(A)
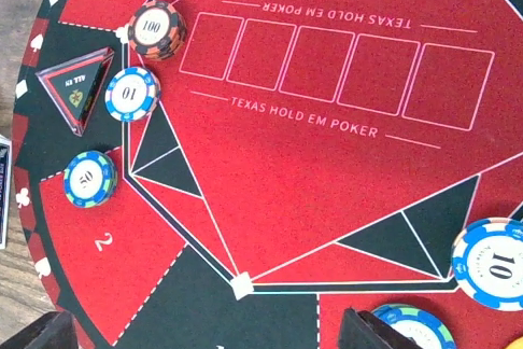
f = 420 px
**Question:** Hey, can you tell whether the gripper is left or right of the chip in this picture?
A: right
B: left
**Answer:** B

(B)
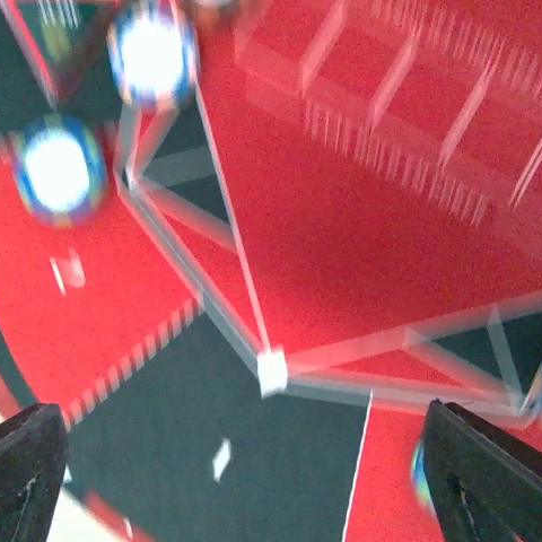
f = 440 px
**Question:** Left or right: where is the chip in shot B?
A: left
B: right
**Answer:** A

